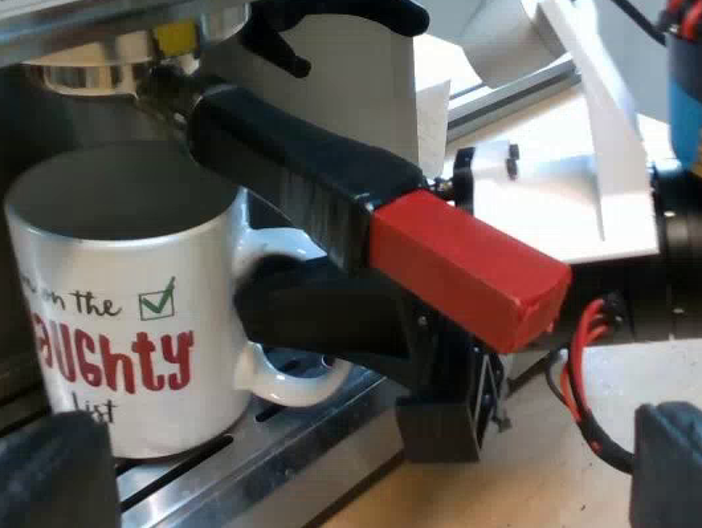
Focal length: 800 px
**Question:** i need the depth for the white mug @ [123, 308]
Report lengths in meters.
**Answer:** About 0.27 meters

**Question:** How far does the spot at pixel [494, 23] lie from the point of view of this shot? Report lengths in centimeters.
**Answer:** About 24 centimeters

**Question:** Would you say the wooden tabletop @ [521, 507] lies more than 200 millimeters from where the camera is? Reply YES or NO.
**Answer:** YES

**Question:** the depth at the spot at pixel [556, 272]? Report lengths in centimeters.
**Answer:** About 18 centimeters

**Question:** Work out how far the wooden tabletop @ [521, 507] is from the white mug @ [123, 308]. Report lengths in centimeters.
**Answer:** About 20 centimeters

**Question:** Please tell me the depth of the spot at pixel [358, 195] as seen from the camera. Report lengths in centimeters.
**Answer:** About 20 centimeters

